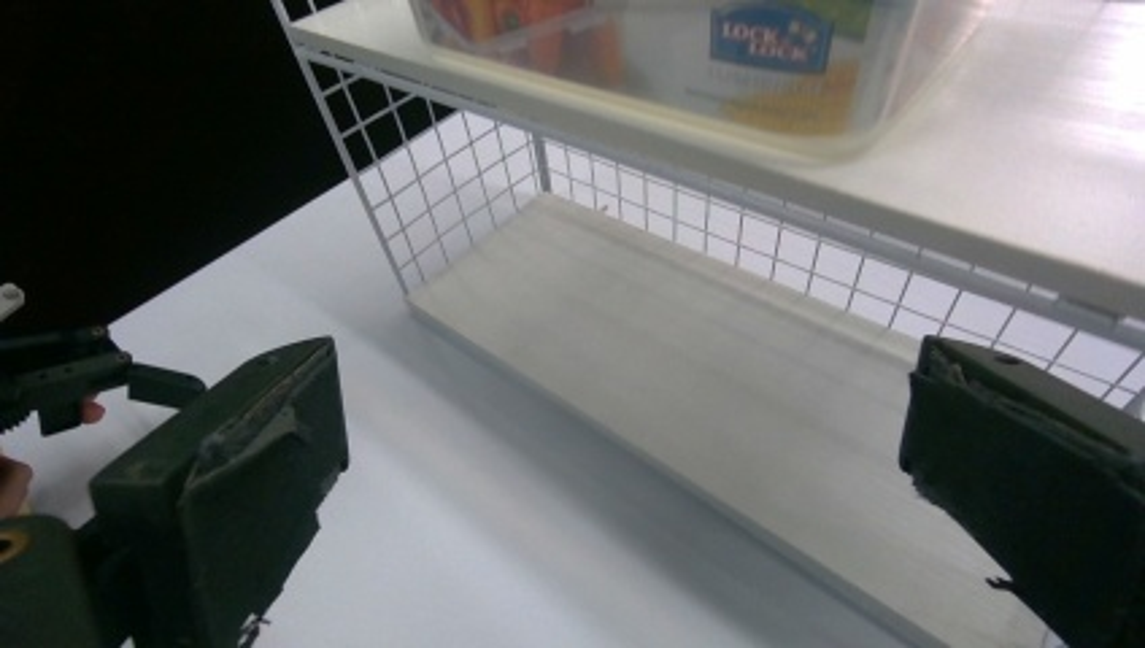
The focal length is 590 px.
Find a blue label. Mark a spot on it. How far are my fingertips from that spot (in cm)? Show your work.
Where the fingertips would meet: pixel (617, 357), depth ~ 11.2 cm
Blue label: pixel (765, 36), depth ~ 14.0 cm
Forward = object depth - fingertip depth = 14.0 - 11.2 = 2.8 cm
Right of the fingertips ~ 3.8 cm
Down from the fingertips ~ -7.5 cm
Total distance = sqrt(forward**2 + right**2 + down**2) = sqrt(2.8**2 + 3.8**2 + (-7.5)**2) = 8.9 cm
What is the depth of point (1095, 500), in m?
0.062
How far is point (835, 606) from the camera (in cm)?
26.3
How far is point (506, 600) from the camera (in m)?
0.286
